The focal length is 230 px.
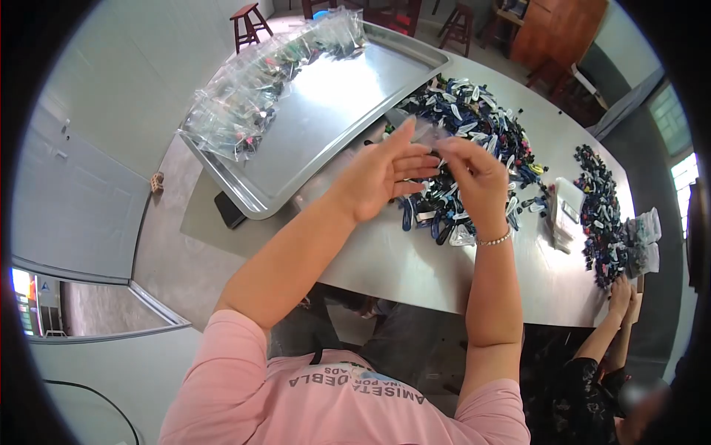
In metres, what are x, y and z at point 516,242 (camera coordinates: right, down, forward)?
(0.305, 0.016, 0.361)

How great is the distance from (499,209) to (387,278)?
7.79 inches

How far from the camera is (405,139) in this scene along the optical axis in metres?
0.218

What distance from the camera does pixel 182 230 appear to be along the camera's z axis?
371mm

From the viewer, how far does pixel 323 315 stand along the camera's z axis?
550 mm

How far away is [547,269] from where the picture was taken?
13.69 inches

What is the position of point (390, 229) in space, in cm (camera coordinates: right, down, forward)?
(5.1, -0.8, 37.1)

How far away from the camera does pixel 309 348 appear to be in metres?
0.468

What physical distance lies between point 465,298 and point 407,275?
0.117 metres

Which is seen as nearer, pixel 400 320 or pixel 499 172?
pixel 499 172

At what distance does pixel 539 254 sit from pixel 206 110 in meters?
0.731

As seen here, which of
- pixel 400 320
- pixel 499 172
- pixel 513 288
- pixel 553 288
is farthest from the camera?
pixel 400 320

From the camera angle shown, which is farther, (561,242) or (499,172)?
(561,242)

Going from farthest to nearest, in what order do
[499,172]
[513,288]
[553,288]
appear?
[553,288]
[513,288]
[499,172]

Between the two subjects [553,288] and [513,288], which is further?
[553,288]

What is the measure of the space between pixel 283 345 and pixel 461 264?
17.27 inches

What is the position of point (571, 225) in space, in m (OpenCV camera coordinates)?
(0.476, -0.020, 0.340)

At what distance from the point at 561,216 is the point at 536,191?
8.3 centimetres

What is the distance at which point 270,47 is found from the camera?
39.5 centimetres

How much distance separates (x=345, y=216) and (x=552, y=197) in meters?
0.482

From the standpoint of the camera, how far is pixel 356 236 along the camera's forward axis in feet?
1.223

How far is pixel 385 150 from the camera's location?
0.732 feet

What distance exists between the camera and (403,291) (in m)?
0.347
